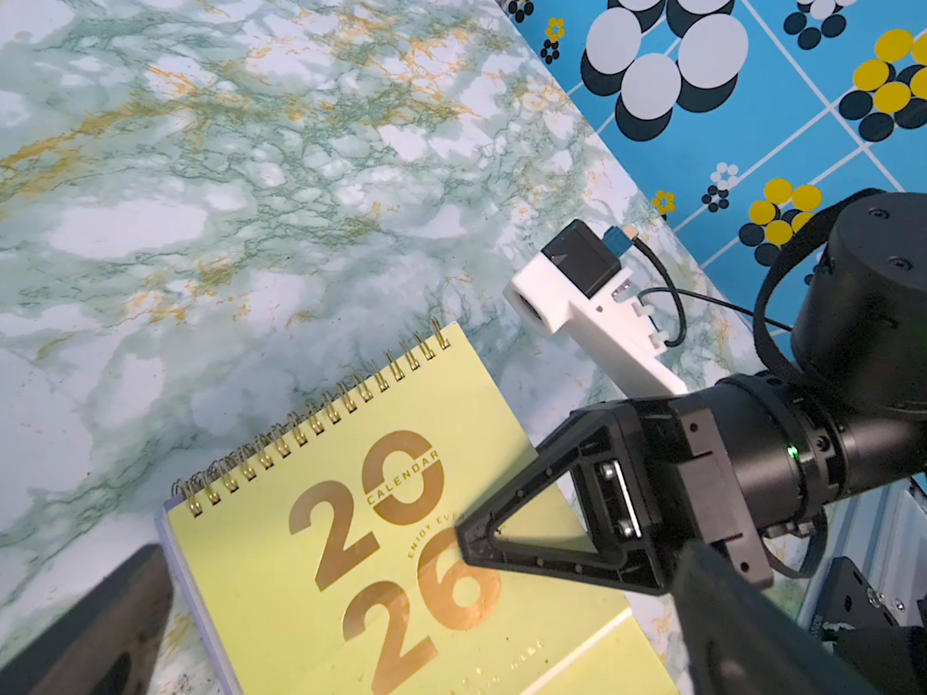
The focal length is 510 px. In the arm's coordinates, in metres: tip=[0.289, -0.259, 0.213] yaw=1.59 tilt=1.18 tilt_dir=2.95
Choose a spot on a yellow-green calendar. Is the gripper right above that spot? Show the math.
Yellow-green calendar: at (396, 657)
Where the gripper would land: (233, 645)
Gap right in the picture ≈ 0.061 m
Gap up in the picture ≈ -0.003 m
Picture right, in the arm's axes = (cos(yaw), sin(yaw)) = (cos(1.59), sin(1.59)) = (-0.019, 1.000)
Picture up, in the arm's axes = (-sin(yaw), cos(yaw)) = (-1.000, -0.019)
Move = gap right · picture right + gap up · picture up = 0.061 · (-0.019, 1.000) + (-0.003) · (-1.000, -0.019) = (0.002, 0.061) m
Target = tip + move = (0.289, -0.259) + (0.002, 0.061) = (0.291, -0.198) m
Distance to move = √(0.002² + 0.061²) = 0.061 m
Lined up (within 0.02 m)? 0.061 ≥ 0.02, so no
